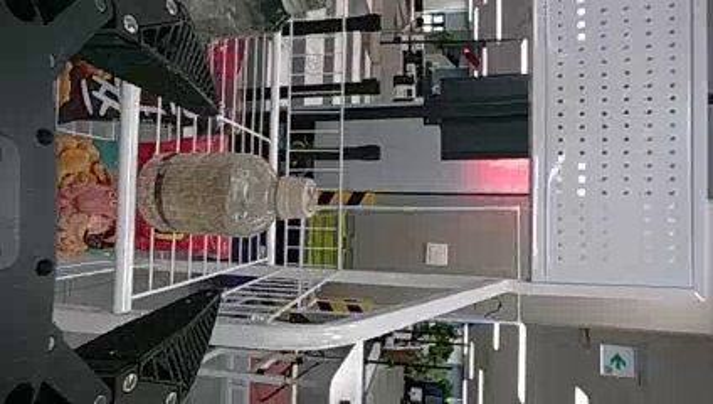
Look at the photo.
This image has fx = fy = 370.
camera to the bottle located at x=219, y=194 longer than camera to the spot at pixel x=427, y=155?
no
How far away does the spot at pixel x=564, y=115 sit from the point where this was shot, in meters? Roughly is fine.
0.44 meters, roughly.
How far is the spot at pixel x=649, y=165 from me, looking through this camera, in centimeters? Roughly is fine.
Somewhere near 43 centimeters.
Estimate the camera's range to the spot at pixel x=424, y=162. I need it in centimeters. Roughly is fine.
Roughly 214 centimeters.
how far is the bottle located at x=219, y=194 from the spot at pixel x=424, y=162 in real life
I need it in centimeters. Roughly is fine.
I get 196 centimeters.
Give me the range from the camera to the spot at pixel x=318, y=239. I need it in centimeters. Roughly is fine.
184 centimeters, roughly.
